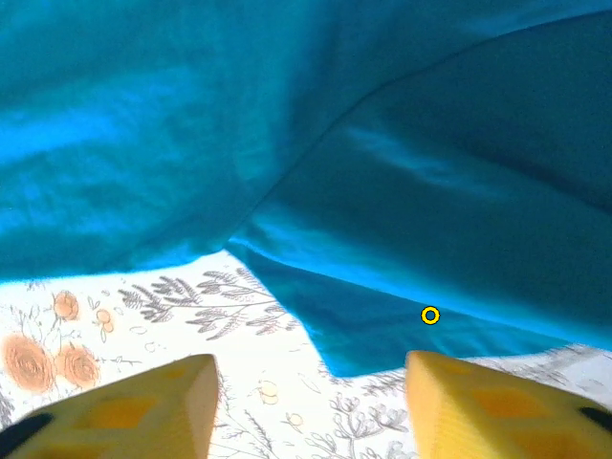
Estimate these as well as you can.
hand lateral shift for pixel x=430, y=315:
Right by 1.9 in
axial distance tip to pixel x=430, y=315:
2.1 in
